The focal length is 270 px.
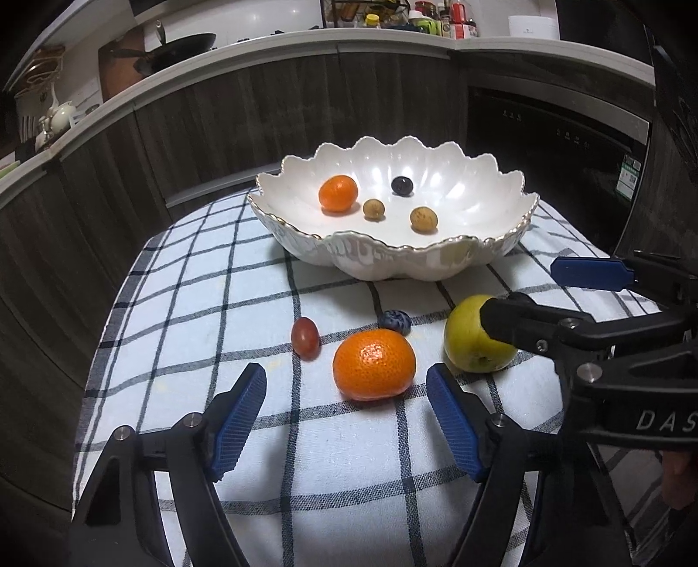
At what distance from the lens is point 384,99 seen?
2.014 ft

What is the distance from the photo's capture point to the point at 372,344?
13.0cm

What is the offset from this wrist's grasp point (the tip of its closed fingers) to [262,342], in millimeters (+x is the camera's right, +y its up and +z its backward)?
(-59, 2, -54)

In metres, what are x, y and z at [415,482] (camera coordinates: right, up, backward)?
(0.035, -0.093, -0.108)

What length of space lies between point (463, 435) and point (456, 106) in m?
0.936

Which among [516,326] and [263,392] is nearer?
[516,326]

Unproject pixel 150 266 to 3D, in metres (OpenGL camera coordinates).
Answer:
(-0.244, 0.039, -0.270)

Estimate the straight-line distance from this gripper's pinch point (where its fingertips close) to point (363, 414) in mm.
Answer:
35

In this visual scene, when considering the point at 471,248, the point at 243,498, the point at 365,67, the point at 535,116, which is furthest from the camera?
the point at 365,67

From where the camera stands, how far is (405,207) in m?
0.297

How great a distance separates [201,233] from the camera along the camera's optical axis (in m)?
0.312

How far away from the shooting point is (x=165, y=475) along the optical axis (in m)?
0.110

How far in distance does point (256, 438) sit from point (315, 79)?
772 millimetres

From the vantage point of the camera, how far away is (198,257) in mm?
271

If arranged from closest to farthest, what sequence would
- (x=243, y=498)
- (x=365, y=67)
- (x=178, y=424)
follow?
(x=178, y=424)
(x=243, y=498)
(x=365, y=67)

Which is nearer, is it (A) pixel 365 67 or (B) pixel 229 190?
(A) pixel 365 67

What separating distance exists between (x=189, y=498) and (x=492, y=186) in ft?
1.132

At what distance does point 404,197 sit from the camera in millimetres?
315

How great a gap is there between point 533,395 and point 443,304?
0.097 m

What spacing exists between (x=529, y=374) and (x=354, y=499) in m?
0.132

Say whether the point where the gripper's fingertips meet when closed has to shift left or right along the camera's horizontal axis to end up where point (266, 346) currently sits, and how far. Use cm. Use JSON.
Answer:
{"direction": "left", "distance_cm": 5.6}

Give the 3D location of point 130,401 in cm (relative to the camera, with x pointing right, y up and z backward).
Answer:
(-16.6, -8.0, -14.6)

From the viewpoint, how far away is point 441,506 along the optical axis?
96 mm

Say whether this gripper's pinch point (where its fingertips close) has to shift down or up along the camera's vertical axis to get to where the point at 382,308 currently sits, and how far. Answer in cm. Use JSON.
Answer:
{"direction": "up", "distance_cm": 2.6}

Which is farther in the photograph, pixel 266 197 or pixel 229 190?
pixel 229 190

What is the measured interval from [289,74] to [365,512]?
813mm

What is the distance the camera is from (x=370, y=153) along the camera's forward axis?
0.336 m
